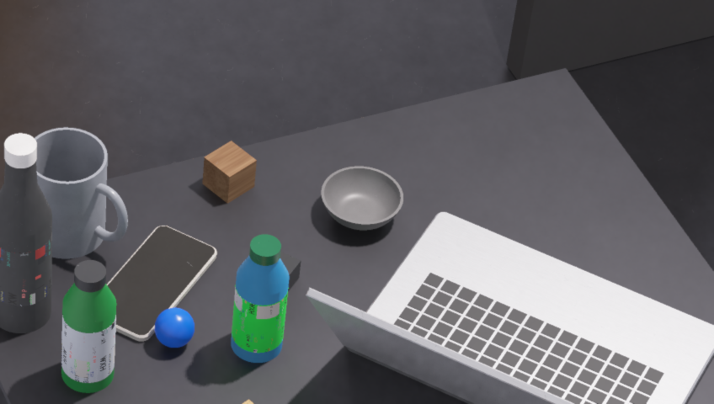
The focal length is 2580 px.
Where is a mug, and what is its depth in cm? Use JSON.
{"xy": [77, 191], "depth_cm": 257.7}
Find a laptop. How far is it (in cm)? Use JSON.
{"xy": [519, 326], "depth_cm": 261.4}
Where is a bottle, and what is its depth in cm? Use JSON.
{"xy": [23, 241], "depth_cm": 247.2}
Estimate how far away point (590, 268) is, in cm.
269.9
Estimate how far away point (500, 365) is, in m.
2.573
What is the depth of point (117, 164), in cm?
375.0
